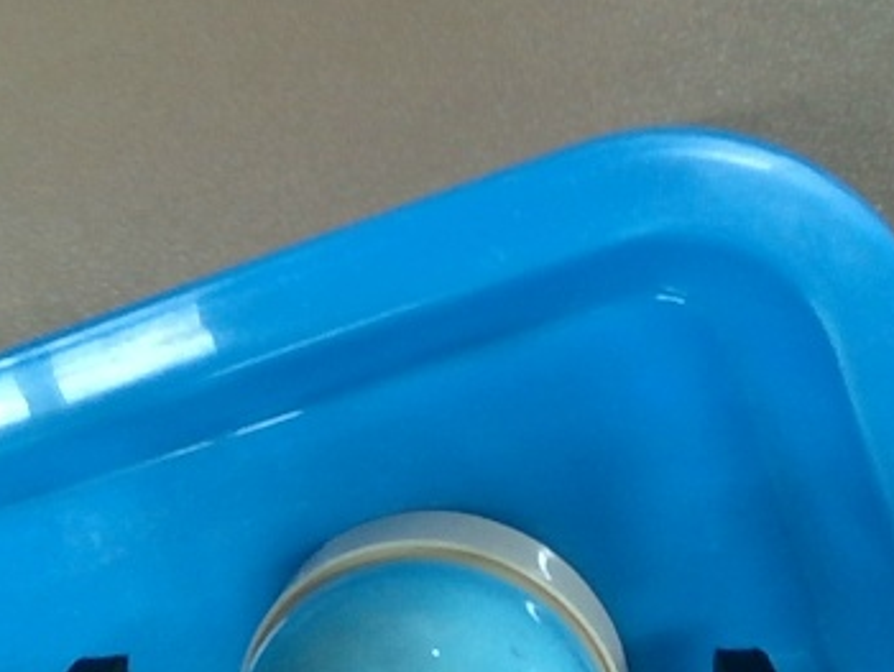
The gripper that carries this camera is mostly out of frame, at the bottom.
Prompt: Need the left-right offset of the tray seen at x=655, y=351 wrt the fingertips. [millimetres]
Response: 37 mm to the right

